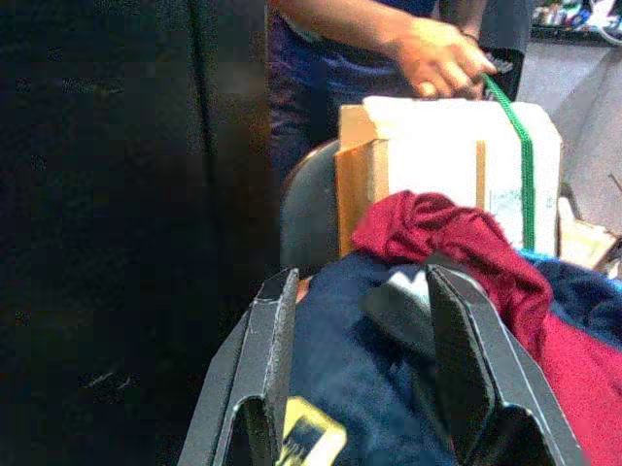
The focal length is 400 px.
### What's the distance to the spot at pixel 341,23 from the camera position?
0.530 metres

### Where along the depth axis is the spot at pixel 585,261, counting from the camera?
1.089 metres

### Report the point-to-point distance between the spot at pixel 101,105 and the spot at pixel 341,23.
0.421 metres

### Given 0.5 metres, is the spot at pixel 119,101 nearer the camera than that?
Yes

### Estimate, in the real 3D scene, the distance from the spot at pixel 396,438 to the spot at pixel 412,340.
0.052 metres

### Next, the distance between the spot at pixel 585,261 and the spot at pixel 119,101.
1.233 metres

